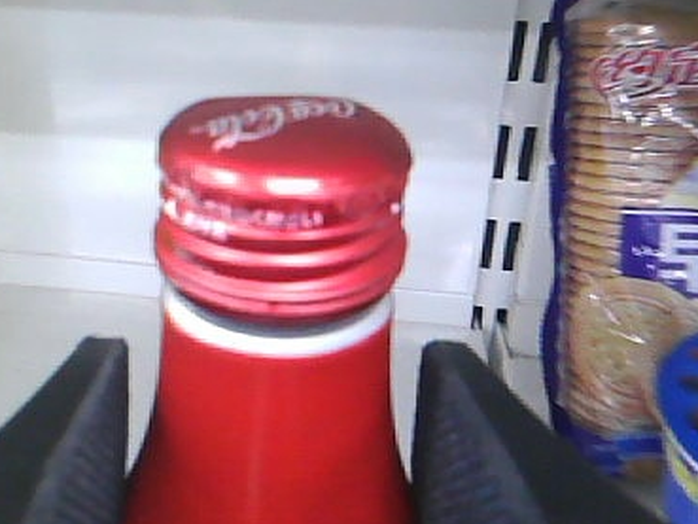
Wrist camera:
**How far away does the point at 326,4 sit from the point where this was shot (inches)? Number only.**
16.0

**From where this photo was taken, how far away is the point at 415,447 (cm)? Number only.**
11.2

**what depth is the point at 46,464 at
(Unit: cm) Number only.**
8.5

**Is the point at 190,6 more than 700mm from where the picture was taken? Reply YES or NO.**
NO

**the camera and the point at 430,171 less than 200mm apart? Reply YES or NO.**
NO

